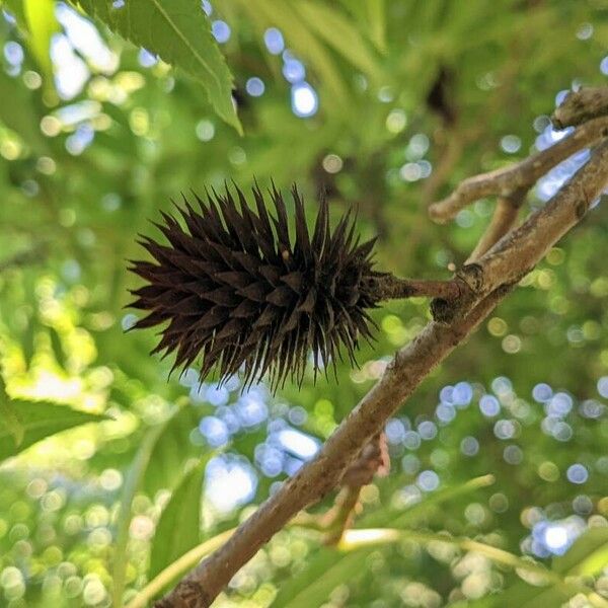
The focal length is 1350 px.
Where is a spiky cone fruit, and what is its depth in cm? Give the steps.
Pixel: (260, 287)
Opposite edges: (130, 269), (415, 293)
Span in pixels = sqrt((415 - 130)**2 + (293 - 269)**2) = 286 px
True span ~ 3.9 cm
Distance = focal length * true span / span in pixels = 1350 * 3.9 / 286 = 18.4 cm
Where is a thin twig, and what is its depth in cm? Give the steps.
Pixel: (354, 487)
Opposite edges: (324, 542), (385, 435)
Span in pixels = sqrt((385 - 324)**2 + (542 - 435)**2) = 123 px
True span ~ 1.9 cm
Distance = focal length * true span / span in pixels = 1350 * 1.9 / 123 = 20.9 cm
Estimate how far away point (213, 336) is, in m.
0.18
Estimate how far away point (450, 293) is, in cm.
17.5
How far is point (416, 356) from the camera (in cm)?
18.2
